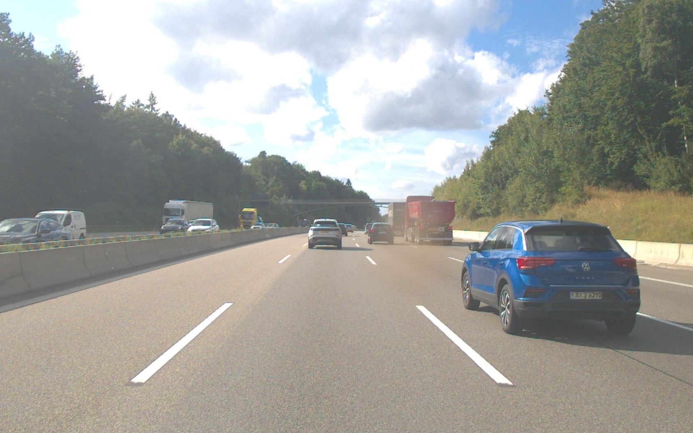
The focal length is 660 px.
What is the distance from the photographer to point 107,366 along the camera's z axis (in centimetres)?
691

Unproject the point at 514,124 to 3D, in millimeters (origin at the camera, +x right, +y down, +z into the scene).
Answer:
(15849, -8288, 62593)

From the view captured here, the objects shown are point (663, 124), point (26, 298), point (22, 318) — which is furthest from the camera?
point (663, 124)

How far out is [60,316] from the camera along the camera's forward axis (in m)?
10.3

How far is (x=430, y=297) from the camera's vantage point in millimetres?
13573

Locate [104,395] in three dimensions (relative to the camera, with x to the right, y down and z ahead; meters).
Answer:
(-2.12, 1.49, 5.76)

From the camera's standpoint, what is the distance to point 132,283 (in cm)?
1582

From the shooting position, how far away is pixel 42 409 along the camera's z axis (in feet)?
17.5

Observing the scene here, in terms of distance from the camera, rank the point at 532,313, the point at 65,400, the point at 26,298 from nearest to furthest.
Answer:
the point at 65,400
the point at 532,313
the point at 26,298

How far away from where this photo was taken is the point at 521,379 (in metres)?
6.56

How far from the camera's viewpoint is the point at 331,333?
918cm

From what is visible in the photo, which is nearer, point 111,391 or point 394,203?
point 111,391

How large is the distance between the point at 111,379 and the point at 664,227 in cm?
3418

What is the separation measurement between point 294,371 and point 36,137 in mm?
72561

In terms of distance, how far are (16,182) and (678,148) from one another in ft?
227

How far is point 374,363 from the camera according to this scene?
286 inches

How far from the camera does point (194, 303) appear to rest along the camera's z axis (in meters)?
12.1

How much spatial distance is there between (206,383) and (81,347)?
2441 mm

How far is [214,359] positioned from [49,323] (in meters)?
3.70

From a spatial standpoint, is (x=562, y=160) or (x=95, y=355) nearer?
(x=95, y=355)

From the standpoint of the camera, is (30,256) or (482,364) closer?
(482,364)

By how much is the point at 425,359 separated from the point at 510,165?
65.3 meters

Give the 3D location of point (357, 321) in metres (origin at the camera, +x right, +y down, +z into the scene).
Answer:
(0.18, 1.55, 10.28)
